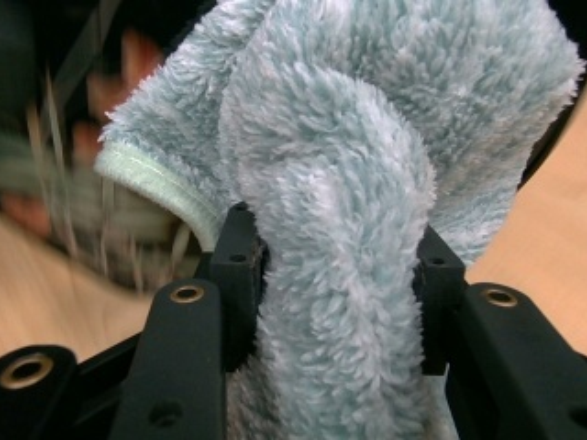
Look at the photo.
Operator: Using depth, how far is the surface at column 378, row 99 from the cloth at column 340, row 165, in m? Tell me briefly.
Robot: Somewhere around 0.017 m.
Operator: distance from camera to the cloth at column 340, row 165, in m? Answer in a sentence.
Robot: It's about 0.081 m away.
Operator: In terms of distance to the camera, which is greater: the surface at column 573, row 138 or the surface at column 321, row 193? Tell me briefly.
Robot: The surface at column 573, row 138, by depth.
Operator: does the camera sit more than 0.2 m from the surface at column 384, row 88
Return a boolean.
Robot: false
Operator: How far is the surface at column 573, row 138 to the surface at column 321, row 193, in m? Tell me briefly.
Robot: About 0.237 m, straight-line.
